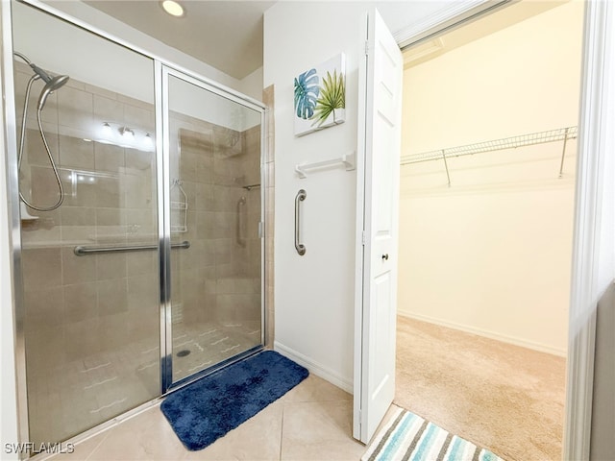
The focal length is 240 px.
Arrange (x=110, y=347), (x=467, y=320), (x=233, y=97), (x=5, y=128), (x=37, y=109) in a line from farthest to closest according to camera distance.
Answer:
1. (x=467, y=320)
2. (x=233, y=97)
3. (x=110, y=347)
4. (x=37, y=109)
5. (x=5, y=128)

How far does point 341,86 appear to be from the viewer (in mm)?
1515

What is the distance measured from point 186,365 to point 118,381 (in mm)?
378

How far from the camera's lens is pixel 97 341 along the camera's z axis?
1.54m

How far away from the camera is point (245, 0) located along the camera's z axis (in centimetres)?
190

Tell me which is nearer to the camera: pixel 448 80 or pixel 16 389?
pixel 16 389

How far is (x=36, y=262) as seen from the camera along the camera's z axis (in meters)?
1.27

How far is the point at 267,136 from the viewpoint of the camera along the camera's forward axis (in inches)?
81.7

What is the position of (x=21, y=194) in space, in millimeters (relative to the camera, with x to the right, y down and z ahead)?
(-1389, -175, 1164)

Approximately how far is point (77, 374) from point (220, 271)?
1042mm

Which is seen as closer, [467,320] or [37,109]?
[37,109]

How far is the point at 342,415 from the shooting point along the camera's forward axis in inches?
53.5

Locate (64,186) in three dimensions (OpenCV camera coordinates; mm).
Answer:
(-1452, -262, 1434)

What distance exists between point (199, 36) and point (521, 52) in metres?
2.88

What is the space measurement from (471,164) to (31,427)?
353 cm

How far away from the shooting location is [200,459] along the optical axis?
1.09 metres

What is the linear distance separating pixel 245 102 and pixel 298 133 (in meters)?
0.62

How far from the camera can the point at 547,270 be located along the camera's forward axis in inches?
79.4

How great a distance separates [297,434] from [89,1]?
3389 mm

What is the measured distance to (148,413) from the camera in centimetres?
137

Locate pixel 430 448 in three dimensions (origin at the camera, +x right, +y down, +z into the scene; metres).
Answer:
(0.59, 1.05, 1.15)

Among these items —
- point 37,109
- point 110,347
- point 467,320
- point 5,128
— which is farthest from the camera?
point 467,320

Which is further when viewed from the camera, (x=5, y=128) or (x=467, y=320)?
(x=467, y=320)
